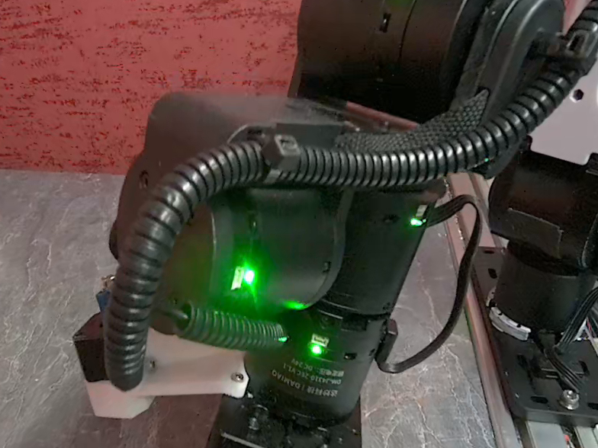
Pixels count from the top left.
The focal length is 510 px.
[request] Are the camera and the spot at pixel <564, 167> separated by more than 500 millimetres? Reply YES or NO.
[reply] NO
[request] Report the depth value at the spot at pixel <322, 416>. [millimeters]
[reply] 229 millimetres
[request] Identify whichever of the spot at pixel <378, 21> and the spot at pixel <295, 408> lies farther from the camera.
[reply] the spot at pixel <295, 408>
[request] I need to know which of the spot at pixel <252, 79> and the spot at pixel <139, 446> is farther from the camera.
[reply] the spot at pixel <252, 79>
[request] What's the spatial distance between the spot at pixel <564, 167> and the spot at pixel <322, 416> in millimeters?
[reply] 234 millimetres
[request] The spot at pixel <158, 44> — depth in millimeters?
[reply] 691 millimetres
